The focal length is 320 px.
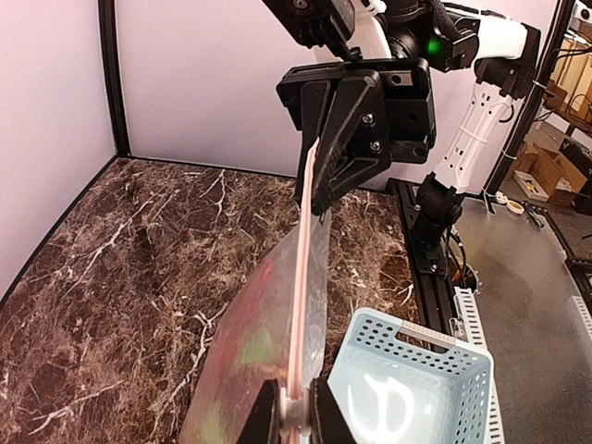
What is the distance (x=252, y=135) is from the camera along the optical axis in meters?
0.736

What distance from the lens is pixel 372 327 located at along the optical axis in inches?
15.52

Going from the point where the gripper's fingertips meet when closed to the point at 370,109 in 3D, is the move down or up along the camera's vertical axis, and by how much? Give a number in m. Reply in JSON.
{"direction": "up", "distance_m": 0.119}

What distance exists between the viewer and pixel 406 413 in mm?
354

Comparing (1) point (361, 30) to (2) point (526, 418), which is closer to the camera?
(1) point (361, 30)

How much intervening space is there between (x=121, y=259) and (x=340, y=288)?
0.381 meters

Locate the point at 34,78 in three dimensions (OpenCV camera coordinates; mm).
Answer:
(-469, -269, 412)

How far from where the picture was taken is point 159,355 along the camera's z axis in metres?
0.388

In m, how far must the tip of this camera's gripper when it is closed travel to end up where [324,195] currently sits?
0.103

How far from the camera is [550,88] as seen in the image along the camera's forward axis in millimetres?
516

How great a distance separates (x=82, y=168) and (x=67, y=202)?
90mm

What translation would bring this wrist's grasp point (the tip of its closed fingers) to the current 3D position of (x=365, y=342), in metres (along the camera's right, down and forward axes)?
(0.106, 0.113, 0.323)

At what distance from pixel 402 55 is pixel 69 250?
1.969 ft

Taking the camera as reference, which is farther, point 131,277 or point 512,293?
point 512,293

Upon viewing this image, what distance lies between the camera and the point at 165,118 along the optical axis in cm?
73.1

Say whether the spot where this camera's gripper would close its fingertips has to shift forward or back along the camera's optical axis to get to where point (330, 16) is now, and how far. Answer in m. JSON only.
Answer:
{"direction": "forward", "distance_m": 0.042}

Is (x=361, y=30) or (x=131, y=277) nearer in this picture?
(x=361, y=30)

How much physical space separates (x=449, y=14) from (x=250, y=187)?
53.2 centimetres

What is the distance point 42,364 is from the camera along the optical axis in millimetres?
333

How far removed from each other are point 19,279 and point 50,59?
16.59 inches

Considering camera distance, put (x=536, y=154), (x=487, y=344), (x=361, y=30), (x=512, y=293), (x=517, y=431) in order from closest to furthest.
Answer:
(x=361, y=30), (x=517, y=431), (x=487, y=344), (x=512, y=293), (x=536, y=154)

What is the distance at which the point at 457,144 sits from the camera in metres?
0.471

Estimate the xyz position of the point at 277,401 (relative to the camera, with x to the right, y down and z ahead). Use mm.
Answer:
(-3, 50, 79)

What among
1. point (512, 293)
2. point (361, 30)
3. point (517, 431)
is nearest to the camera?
point (361, 30)

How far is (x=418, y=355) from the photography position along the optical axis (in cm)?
38.8

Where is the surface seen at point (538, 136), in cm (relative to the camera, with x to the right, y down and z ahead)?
(300.1, -104.1, 287.5)

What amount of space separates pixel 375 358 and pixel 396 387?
5.4 centimetres
